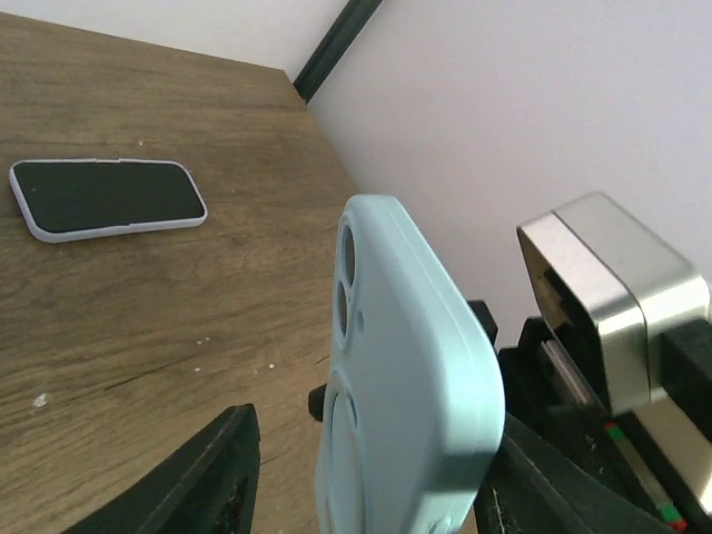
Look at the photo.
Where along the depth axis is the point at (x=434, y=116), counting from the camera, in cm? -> 63.6 centimetres
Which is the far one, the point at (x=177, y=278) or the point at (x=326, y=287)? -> the point at (x=326, y=287)
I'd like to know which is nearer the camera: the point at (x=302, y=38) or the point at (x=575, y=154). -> the point at (x=575, y=154)
